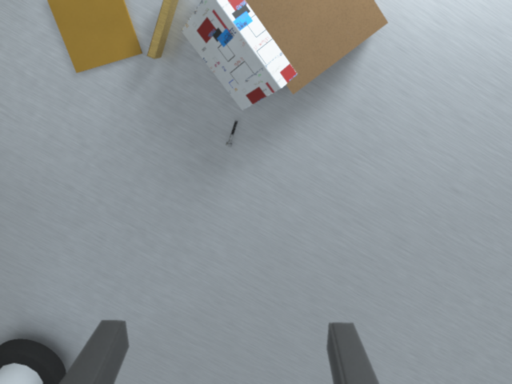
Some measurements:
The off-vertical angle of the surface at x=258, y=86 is 37 degrees.
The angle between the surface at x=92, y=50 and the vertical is 90 degrees.
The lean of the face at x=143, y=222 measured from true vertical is 90 degrees.
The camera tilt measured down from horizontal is 69 degrees.
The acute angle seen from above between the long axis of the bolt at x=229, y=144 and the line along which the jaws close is 72 degrees.
